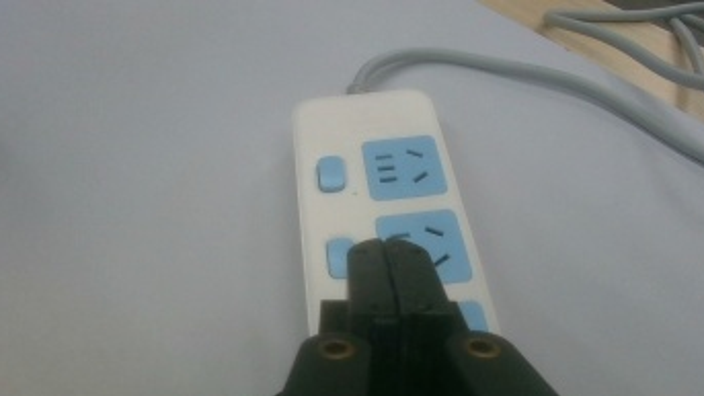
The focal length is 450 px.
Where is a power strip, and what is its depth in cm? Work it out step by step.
Location: (376, 183)
Edge pixels: (300, 222), (462, 209)
Size in the image = √((462 − 300)² + (222 − 209)²) = 163 px
Actual size ≈ 6.9 cm
Distance = focal length × actual size ÷ size in the image = 450 × 6.9 ÷ 163 = 19.0 cm
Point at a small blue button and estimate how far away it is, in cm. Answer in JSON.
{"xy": [331, 165], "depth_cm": 20.3}
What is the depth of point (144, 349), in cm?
19.4
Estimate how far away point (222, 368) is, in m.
0.19
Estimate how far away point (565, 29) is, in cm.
30.8
